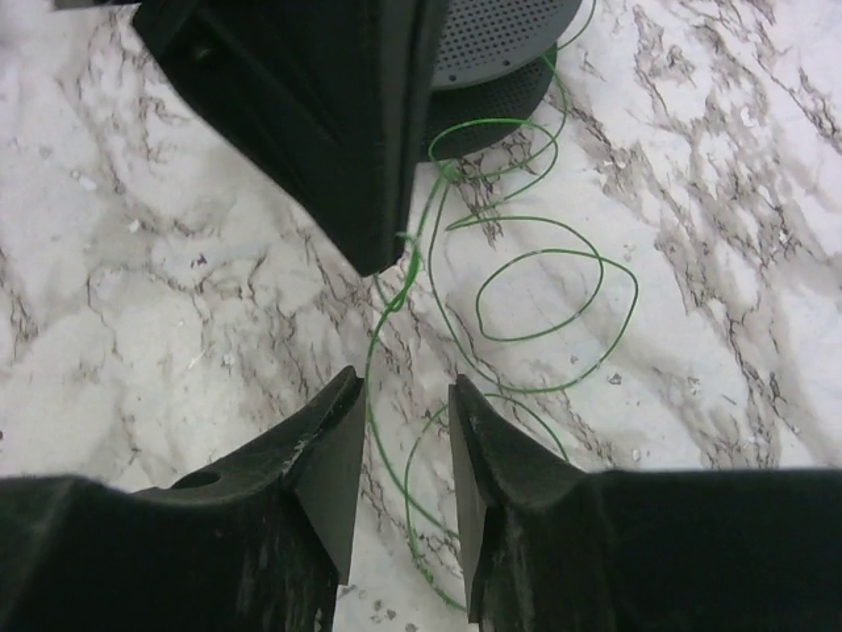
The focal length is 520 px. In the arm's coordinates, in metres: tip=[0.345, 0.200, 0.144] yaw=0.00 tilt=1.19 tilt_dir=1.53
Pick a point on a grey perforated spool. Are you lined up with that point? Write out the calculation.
Grey perforated spool: pixel (492, 38)
Where the gripper would land, going straight down: (395, 434)
Offset right in the picture ≈ 0.049 m
Offset up in the picture ≈ 0.195 m
Picture right, in the arm's axes = (cos(yaw), sin(yaw)) = (cos(0.00), sin(0.00)) = (1.000, 0.000)
Picture up, in the arm's axes = (-sin(yaw), cos(yaw)) = (0.000, 1.000)
Move = offset right * picture right + offset up * picture up = 0.049 * (1.000, 0.000) + 0.195 * (0.000, 1.000) = (0.049, 0.195) m
New position = tip + move = (0.345, 0.200) + (0.049, 0.195) = (0.394, 0.395) m
Distance to move = sqrt(0.049^2 + 0.195^2) = 0.201 m
Lined up (within 0.02 m)? 0.201 >= 0.02, so no
